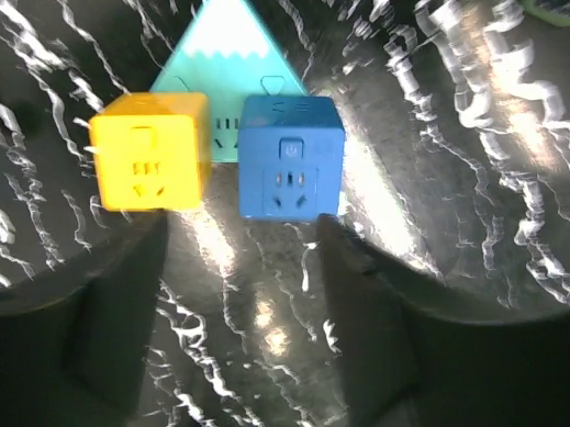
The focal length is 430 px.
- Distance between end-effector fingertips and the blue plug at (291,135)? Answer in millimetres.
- Approx. 94 mm.
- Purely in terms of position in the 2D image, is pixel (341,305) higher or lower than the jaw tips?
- Lower.
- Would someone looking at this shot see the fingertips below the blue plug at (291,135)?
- Yes.
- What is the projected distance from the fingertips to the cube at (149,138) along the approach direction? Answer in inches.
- Approx. 3.4 in.
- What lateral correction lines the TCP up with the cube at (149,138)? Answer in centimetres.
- Left by 5.3 cm.
